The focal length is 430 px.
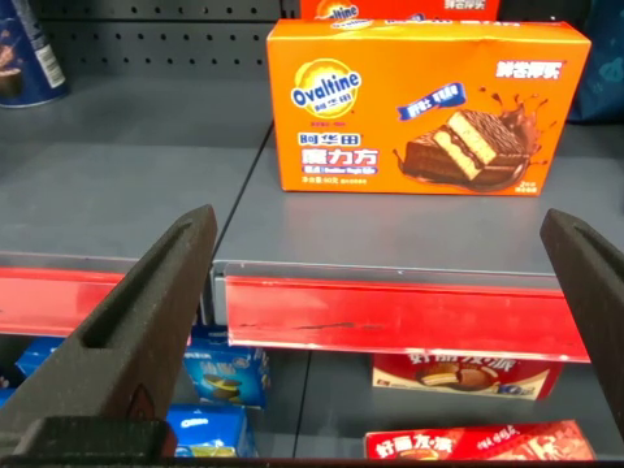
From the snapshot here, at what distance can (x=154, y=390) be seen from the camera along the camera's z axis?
8.5cm

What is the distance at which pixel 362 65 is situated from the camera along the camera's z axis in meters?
0.241

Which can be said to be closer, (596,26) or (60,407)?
(60,407)

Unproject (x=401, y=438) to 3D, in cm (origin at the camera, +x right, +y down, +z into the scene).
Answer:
(10.2, 23.4, 47.8)

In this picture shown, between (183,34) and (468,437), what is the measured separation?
1.762ft

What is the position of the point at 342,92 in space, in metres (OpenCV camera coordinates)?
(0.018, -0.084, 0.251)

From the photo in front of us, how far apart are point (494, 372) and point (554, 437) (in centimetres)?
13.6

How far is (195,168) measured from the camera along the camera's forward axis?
331 millimetres

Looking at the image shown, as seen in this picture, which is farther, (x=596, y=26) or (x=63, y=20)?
(x=63, y=20)

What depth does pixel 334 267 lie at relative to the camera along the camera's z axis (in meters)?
0.240

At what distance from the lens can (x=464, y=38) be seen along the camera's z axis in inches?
9.03

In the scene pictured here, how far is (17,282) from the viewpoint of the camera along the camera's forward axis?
0.858ft

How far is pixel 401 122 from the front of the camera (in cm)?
26.3

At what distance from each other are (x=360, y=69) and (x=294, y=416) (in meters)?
0.529

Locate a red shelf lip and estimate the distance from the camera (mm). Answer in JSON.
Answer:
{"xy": [406, 319], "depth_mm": 238}

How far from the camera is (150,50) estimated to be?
18.25 inches

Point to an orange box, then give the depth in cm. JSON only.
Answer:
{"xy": [425, 104], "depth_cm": 25.5}

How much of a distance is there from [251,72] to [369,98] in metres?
0.250

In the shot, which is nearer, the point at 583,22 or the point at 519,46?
the point at 519,46
